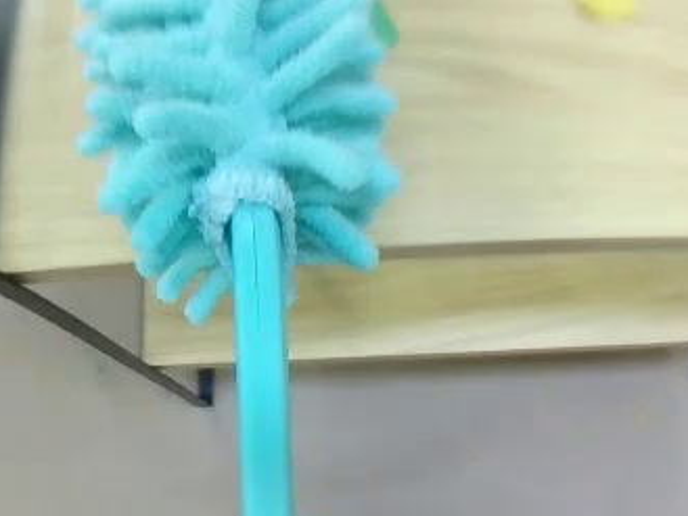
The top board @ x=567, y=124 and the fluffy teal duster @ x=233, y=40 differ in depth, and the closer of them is the fluffy teal duster.
